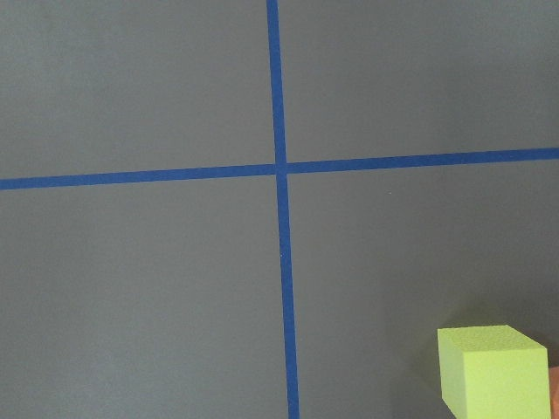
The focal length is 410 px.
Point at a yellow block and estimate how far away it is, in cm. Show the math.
Pixel: (493, 373)
Edge pixels: (440, 376), (548, 370)
Size in the image = √((548 - 440)² + (376 - 370)²) = 108 px
Physical size ≈ 8.2 cm
Distance from the camera = focal length · physical size / size in the image = 410 · 8.2 / 108 = 31.1 cm
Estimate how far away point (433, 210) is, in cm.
35.6
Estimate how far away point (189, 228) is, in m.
0.376
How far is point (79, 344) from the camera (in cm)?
38.5
